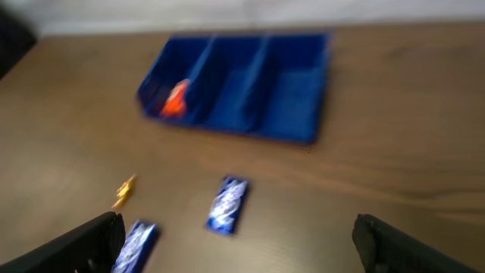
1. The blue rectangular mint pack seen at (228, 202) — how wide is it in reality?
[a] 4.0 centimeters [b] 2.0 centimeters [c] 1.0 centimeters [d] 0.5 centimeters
a
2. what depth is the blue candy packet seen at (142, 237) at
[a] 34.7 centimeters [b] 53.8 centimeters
a
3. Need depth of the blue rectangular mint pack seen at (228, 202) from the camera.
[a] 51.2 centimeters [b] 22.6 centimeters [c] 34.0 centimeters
c
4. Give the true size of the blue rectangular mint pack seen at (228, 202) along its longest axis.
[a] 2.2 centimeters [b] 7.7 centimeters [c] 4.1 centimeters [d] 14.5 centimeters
b
